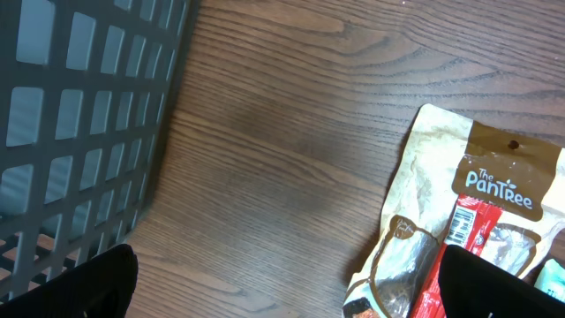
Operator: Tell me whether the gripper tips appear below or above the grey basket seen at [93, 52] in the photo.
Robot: In the photo, the gripper tips are below the grey basket seen at [93, 52].
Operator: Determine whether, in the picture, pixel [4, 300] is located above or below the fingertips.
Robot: Pixel [4, 300] appears below the fingertips in the picture.
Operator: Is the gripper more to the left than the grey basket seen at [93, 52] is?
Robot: nope
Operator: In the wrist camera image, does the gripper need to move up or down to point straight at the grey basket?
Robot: Up from the camera's view.
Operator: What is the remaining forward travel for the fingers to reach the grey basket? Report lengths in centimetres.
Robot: Approx. 7.7 centimetres.
